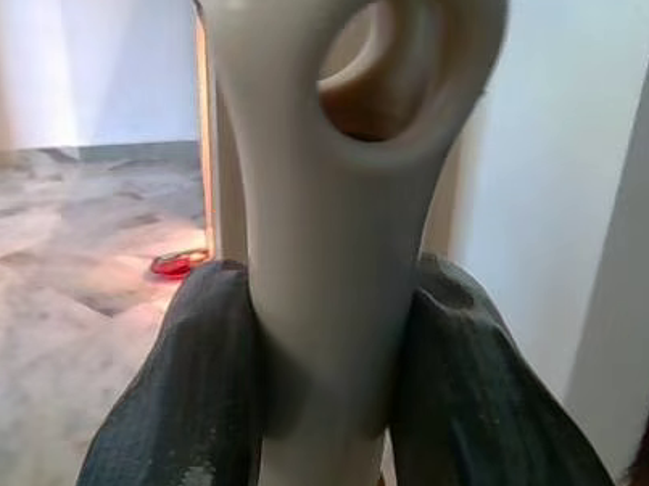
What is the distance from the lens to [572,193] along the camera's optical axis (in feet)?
2.969

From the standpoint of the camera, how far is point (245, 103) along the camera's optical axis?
63 millimetres

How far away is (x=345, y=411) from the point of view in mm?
85

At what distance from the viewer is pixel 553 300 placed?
3.127ft

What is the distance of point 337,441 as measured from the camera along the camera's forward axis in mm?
88

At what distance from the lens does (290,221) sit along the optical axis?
0.069m

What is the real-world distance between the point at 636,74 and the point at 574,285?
0.279 m

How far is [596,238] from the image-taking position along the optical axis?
34.06 inches

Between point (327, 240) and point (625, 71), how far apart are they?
0.839 meters

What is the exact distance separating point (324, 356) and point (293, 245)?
0.052 feet

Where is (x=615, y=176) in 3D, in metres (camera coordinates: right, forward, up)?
(0.350, 0.827, 0.080)

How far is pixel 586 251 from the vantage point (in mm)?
882

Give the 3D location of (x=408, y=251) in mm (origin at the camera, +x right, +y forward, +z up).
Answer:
(10, 77, -1)

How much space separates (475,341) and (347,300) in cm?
1.5

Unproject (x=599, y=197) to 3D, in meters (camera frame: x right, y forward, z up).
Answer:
(0.343, 0.856, 0.057)

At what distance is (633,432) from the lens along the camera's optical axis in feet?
3.143
